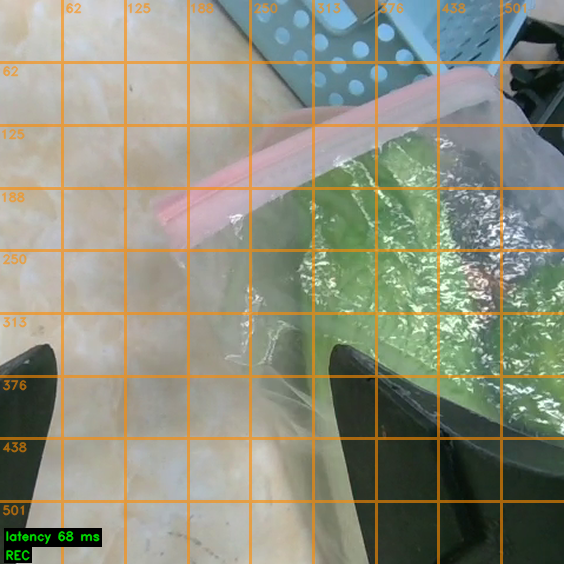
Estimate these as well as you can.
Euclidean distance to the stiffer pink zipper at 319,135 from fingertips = 3 inches
